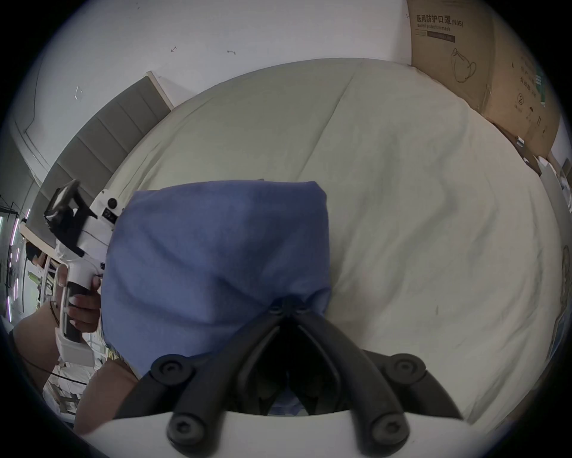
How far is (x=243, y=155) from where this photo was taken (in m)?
0.186

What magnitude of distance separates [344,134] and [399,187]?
0.090m

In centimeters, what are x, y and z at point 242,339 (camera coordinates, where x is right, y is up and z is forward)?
(-1.9, -4.9, 6.4)

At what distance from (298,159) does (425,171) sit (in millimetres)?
129

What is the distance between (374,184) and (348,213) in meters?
0.038

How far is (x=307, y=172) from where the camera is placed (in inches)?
5.81

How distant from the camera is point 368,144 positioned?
0.150 meters

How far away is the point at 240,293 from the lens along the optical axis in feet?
0.339

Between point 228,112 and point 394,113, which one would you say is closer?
point 394,113

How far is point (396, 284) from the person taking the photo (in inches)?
3.52

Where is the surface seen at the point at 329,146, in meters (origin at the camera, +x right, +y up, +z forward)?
(0.045, 0.087, 0.159)

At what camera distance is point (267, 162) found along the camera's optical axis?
0.169 m

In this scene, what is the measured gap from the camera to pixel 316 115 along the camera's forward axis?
0.198 metres

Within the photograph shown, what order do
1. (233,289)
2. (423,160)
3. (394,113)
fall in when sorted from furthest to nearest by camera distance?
(394,113)
(423,160)
(233,289)

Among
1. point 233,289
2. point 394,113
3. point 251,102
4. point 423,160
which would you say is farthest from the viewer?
point 251,102

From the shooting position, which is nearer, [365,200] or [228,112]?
[365,200]

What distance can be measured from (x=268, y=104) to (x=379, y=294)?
0.336 meters

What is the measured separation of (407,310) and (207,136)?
1.164ft

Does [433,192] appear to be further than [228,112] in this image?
No

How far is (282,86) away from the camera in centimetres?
31.0

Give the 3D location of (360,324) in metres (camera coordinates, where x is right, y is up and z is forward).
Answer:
(0.045, -0.057, 0.085)

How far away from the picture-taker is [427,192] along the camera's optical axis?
0.362 ft

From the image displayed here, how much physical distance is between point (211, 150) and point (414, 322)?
296mm
